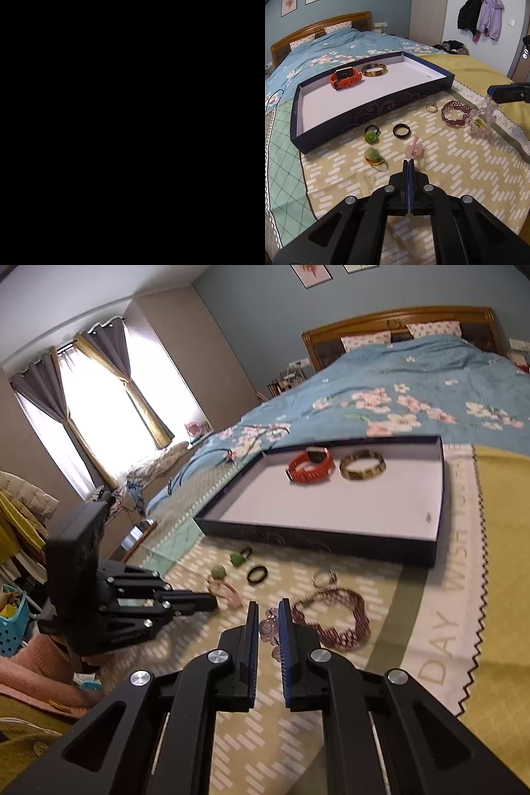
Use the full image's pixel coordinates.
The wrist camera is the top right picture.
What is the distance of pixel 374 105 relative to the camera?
159 millimetres

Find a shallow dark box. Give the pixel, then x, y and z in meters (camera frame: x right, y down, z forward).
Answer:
(373,106), at (-0.031, -0.034, 0.160)

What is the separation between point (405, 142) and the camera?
153mm

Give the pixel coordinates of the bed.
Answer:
(328, 47)

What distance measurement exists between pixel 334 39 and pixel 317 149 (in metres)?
1.783

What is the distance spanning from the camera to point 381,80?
24.8cm

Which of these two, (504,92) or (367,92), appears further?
(367,92)

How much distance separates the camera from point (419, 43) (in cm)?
91.1

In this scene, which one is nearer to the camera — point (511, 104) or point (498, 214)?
point (498, 214)

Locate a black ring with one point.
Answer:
(401, 131)

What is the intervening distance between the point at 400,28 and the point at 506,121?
107.04 inches

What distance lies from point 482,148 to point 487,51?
5.601 feet

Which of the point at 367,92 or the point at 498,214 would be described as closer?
the point at 498,214

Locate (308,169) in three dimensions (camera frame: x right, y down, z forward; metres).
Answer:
(-0.113, 0.046, 0.123)

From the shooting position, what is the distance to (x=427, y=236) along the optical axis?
0.084 m

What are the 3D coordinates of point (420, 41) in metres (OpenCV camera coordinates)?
(0.401, -1.786, 1.949)

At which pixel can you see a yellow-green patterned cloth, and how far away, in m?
[447, 163], 0.134 m

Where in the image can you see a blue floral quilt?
[310,53]

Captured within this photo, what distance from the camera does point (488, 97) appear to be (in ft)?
0.381

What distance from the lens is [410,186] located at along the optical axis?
84 millimetres

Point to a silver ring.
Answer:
[431, 107]

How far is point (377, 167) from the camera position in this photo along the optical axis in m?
0.132
